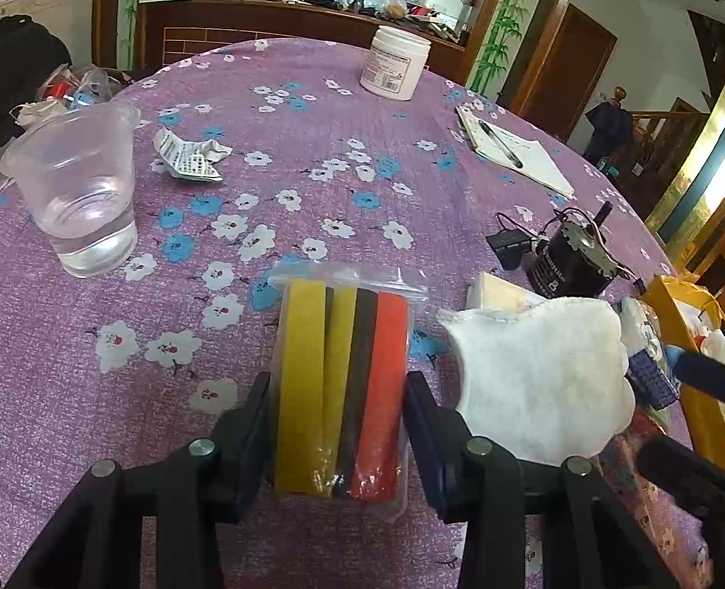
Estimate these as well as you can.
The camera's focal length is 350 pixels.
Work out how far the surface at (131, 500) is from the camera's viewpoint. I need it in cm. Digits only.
5.7
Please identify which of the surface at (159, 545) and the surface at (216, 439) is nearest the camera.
surface at (159, 545)
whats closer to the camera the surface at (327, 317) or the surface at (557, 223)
surface at (327, 317)
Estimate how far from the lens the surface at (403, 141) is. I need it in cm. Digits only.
35.3
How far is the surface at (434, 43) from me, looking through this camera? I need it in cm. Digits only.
92.4
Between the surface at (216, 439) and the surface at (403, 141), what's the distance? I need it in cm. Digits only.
35.3
